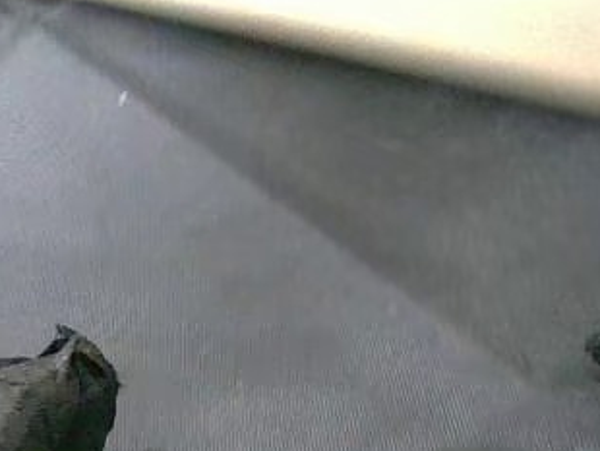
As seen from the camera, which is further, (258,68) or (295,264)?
(258,68)

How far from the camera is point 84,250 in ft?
0.56

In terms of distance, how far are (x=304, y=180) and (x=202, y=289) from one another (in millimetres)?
34

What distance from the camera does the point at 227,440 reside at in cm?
12.5

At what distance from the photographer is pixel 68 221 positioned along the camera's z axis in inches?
6.99

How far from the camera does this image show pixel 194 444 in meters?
0.12

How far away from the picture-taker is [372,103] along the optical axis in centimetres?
18.1

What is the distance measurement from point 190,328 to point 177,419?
2.1 cm

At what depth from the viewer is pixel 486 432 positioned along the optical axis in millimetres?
116

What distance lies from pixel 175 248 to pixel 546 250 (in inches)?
2.93

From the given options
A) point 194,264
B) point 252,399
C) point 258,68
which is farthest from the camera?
point 258,68

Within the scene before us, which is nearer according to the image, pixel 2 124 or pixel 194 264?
pixel 194 264

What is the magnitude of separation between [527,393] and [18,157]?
140 millimetres

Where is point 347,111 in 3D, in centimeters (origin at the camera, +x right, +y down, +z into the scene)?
(1.1, -2.6, 18.2)

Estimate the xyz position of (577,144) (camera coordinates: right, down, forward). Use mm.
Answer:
(55, -16, 156)

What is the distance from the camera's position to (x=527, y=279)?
0.449 feet

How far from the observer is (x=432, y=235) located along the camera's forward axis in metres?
0.15

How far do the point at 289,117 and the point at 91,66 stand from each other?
67 millimetres

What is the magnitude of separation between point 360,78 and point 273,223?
4.7cm

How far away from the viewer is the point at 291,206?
16.5 centimetres

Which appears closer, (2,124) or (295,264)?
(295,264)

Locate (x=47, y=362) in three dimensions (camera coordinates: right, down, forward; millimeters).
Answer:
(-30, 16, 90)

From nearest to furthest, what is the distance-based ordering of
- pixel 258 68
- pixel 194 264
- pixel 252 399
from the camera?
pixel 252 399
pixel 194 264
pixel 258 68
